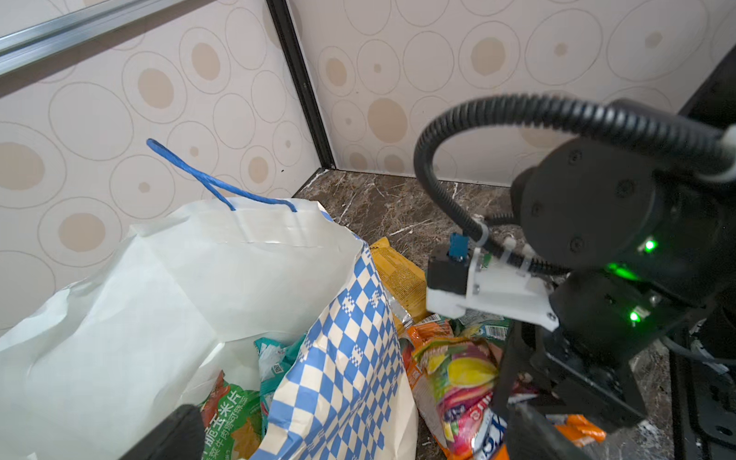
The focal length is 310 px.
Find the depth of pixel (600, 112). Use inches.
Around 4.1 in.

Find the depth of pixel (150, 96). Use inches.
Around 20.5 in.

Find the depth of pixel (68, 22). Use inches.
Around 15.7 in.

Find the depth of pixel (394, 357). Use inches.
Around 11.5 in.

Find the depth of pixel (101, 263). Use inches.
Around 19.5 in.

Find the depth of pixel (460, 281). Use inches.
Around 9.2 in.

